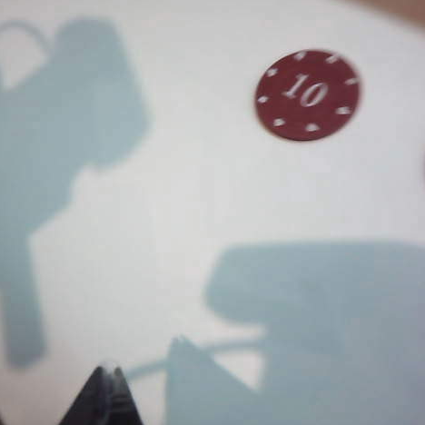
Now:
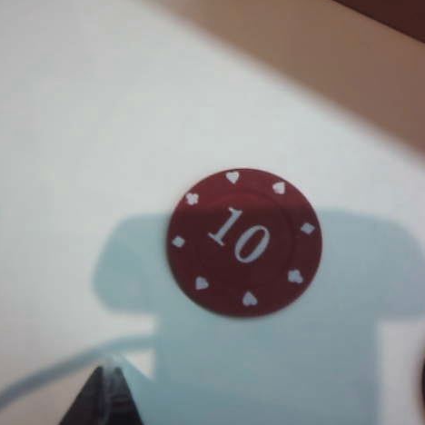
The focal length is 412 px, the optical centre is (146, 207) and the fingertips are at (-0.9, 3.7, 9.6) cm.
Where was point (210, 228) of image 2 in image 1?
[285, 88]
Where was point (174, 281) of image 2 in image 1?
[260, 124]
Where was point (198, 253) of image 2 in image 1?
[276, 104]
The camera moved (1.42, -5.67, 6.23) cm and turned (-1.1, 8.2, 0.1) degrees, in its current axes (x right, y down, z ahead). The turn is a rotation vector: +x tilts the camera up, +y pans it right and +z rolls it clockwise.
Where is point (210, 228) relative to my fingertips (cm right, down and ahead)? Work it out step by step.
Same point in image 1: (285, 88)
Lens distortion: small
Without the rotation = (285, 88) rotated by (1.1, -8.2, -0.1) degrees = (222, 84)
Shift in y = 84 - 228 = -144 px
Pixels from centre = 84 - 207 = -123 px
Depth = (focal length · move down - pixels from centre · move ahead) / shift = (412 · (-5.67) - (-123) · 6.23) / (-144) = (-2336.04 - (-766.29)) / (-144) = -1569.75 / (-144) = 10.9 cm
Right of the camera = (x - centre x) · depth / focal length = (210 - 146) · 10.9 / 412 = 1.7 cm
Down from the camera = (y - centre y) · depth / focal length = (228 - 207) · 10.9 / 412 = 0.6 cm
From the fingertips = (right, down, depth) - fingertips = (1.7, 0.6, 10.9) - (-0.9, 3.7, 9.6) = (2.6, -3.1, 1.3) cm
If I closed now, would that point be between the fingertips? no
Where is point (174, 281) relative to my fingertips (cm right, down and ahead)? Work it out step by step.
Same point in image 1: (260, 124)
Lens distortion: small
Without the rotation = (260, 124) rotated by (1.1, -8.2, -0.1) degrees = (199, 118)
Shift in y = 118 - 281 = -163 px
Pixels from centre = 118 - 207 = -89 px
Depth = (focal length · move down - pixels from centre · move ahead) / shift = (412 · (-5.67) - (-89) · 6.23) / (-163) = (-2336.04 - (-554.47)) / (-163) = -1781.57 / (-163) = 10.9 cm
Right of the camera = (x - centre x) · depth / focal length = (174 - 146) · 10.9 / 412 = 0.7 cm
Down from the camera = (y - centre y) · depth / focal length = (281 - 207) · 10.9 / 412 = 2.0 cm
From the fingertips = (right, down, depth) - fingertips = (0.7, 2.0, 10.9) - (-0.9, 3.7, 9.6) = (1.6, -1.7, 1.3) cm
If I closed now, would that point be between the fingertips? no
